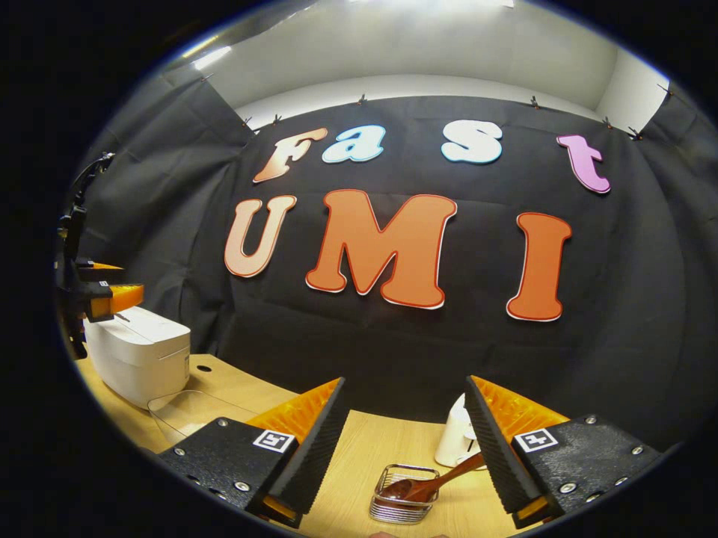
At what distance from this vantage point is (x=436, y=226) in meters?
0.563

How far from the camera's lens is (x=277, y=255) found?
0.708m

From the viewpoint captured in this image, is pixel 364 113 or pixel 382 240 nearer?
pixel 382 240

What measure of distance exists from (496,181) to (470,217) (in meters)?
0.168

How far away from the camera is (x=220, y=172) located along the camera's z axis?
3.165 feet

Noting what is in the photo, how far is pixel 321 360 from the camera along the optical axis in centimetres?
62.8

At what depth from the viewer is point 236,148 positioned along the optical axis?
1083mm

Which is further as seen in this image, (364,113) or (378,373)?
(364,113)

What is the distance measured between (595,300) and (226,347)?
1190 millimetres

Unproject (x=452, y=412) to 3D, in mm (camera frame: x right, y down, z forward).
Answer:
(158, 304, 343)

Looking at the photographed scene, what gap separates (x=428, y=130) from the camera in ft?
2.246

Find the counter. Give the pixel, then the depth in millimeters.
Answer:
(367, 448), 396 millimeters

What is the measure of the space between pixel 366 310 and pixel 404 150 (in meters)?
0.573

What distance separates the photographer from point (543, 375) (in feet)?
1.389

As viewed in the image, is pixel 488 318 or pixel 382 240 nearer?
pixel 488 318

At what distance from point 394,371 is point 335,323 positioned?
209mm

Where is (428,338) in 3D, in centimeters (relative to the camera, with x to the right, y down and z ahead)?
(16.4, 19.0, 53.7)

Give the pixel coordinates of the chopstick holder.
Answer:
[402, 514]

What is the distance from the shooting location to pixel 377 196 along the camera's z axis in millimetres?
644
